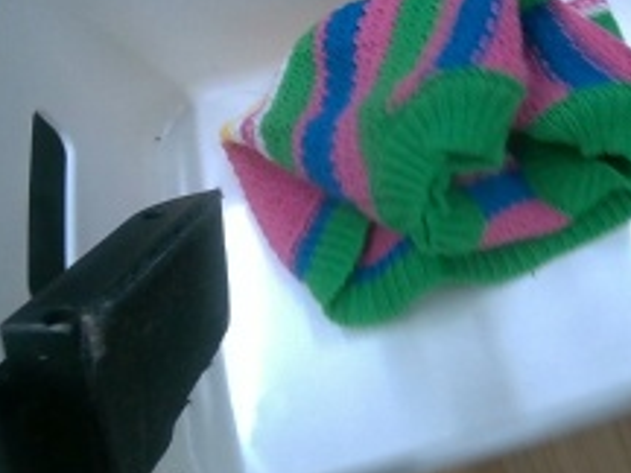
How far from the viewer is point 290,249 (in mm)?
230

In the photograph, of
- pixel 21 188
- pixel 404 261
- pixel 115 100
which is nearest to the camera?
pixel 21 188

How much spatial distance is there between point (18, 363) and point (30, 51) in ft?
0.55

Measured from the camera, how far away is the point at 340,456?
20.9cm

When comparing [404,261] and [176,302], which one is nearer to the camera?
[176,302]

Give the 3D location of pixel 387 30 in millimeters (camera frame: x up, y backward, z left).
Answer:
(70, -211, -24)

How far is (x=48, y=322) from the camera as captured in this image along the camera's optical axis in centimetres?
6.8

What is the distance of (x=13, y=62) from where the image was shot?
7.98 inches

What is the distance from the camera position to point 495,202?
20.6cm

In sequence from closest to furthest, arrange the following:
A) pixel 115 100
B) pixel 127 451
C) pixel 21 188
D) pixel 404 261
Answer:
1. pixel 127 451
2. pixel 21 188
3. pixel 404 261
4. pixel 115 100

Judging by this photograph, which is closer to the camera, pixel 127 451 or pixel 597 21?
pixel 127 451

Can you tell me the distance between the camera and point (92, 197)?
0.22 m

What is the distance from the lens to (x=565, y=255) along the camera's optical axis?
0.22m

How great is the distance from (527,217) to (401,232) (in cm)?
4.7

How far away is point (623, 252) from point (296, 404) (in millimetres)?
125

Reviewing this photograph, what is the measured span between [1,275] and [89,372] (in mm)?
123

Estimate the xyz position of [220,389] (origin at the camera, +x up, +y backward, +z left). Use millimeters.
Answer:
(-52, -227, 31)

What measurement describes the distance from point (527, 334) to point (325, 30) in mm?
128

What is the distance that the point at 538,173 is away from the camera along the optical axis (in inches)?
8.34

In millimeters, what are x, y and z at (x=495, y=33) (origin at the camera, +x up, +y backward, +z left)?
(59, -174, -52)

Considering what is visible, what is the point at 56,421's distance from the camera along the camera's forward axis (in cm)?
7.2

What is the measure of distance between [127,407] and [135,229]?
2.3 centimetres
